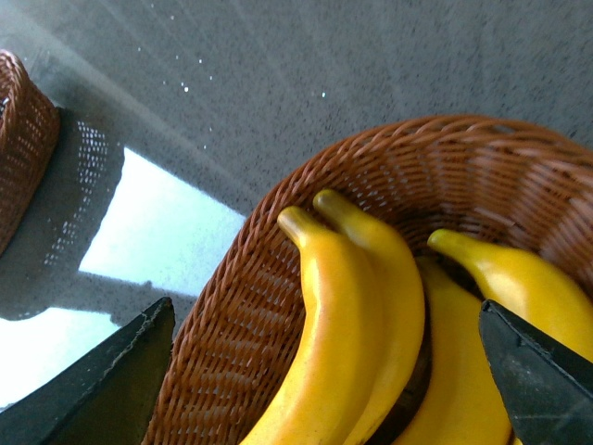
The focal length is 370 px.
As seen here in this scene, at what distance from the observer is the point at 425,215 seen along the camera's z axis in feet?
0.787

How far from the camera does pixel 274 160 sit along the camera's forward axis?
0.323 metres

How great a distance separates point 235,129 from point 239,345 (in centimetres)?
20.5

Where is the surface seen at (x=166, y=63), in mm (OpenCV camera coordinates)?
(-153, -193, 432)

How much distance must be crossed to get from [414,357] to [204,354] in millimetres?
127

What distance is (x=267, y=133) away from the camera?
13.23 inches

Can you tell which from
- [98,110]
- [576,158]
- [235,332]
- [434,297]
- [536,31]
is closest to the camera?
[576,158]

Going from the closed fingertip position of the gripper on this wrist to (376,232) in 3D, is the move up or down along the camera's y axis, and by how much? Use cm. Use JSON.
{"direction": "up", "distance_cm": 2.0}

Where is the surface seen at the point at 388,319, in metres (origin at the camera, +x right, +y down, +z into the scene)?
(0.045, 0.045, 0.178)

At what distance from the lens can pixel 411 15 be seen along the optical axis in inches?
12.25

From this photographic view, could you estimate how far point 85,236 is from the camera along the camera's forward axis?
15.65 inches

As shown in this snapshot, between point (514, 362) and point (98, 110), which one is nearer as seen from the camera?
point (514, 362)

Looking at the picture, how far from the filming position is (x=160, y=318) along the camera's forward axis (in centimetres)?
8.8

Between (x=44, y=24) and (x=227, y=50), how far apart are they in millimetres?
422

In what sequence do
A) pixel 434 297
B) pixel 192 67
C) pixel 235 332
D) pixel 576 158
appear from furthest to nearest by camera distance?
pixel 192 67, pixel 235 332, pixel 434 297, pixel 576 158

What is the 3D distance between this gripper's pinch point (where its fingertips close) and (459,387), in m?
0.114

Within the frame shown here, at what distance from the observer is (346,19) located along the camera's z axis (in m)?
0.340

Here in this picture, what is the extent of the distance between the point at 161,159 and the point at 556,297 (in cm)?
35.3

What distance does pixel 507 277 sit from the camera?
0.590 ft

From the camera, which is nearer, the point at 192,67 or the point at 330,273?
the point at 330,273

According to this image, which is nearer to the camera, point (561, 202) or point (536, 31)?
point (561, 202)

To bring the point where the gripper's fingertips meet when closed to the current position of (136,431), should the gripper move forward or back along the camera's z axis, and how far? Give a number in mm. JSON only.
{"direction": "back", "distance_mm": 20}

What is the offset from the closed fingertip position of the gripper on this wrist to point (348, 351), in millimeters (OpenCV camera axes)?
(15, 32, 59)

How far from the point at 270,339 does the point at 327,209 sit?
0.101 m

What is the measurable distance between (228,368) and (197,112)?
0.261 metres

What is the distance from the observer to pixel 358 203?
0.785ft

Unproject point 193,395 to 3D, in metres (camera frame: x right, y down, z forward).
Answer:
(-0.064, 0.105, 0.229)
